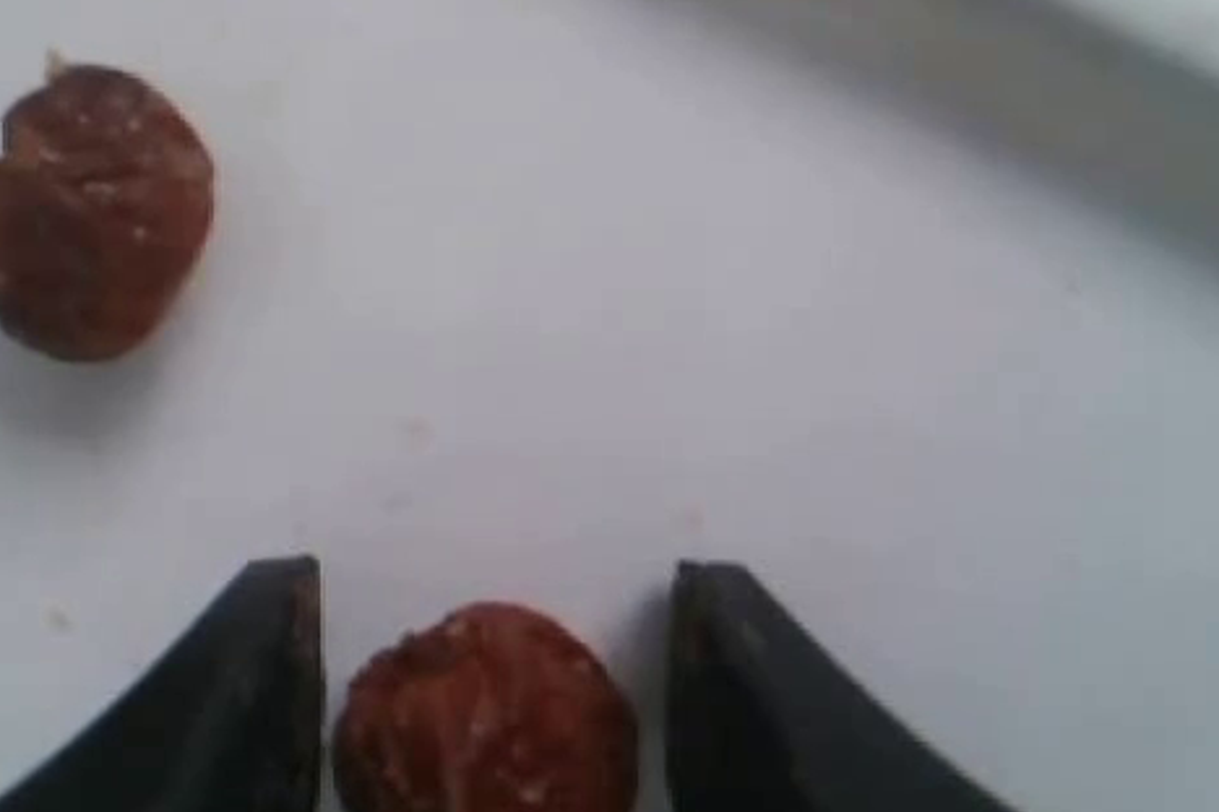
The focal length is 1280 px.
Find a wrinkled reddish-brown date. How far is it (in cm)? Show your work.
Location: (84, 227)
Edges: (18, 339), (155, 88)
Size in the image = sqrt((155 - 18)^2 + (339 - 88)^2) = 286 px
True size ≈ 2.4 cm
Depth = focal length * true size / size in the image = 1280 * 2.4 / 286 = 10.7 cm
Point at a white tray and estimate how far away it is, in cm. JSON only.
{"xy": [733, 183], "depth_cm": 11.5}
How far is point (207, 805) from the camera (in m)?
0.08
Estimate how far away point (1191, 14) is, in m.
0.10
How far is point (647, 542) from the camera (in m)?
0.12
